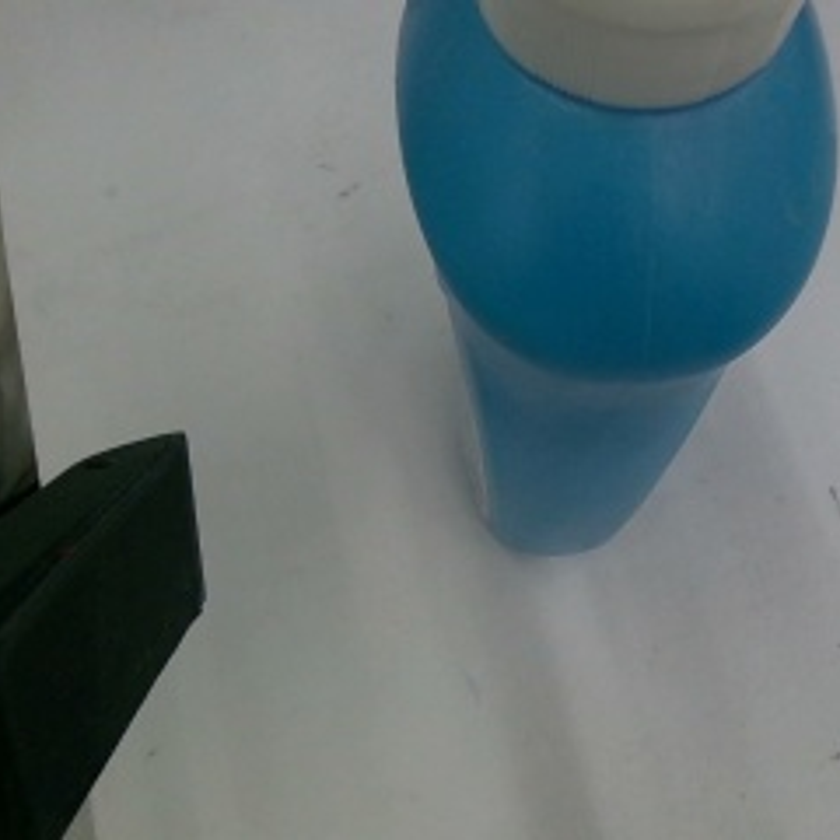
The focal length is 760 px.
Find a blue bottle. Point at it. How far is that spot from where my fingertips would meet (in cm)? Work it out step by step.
Where the fingertips would meet: at (538, 463), depth: about 11.2 cm
Blue bottle: at (617, 124), depth: about 7.4 cm
Forward = object depth - fingertip depth = 7.4 - 11.2 = -3.8 cm
Right of the fingertips: about 0.5 cm
Down from the fingertips: about -3.5 cm
Total distance = sqrt(forward^2 + right^2 + down^2) = sqrt((-3.8)^2 + 0.5^2 + (-3.5)^2) = 5.2 cm
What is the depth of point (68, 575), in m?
0.067
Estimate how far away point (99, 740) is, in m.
0.071
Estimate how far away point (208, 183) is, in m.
0.275
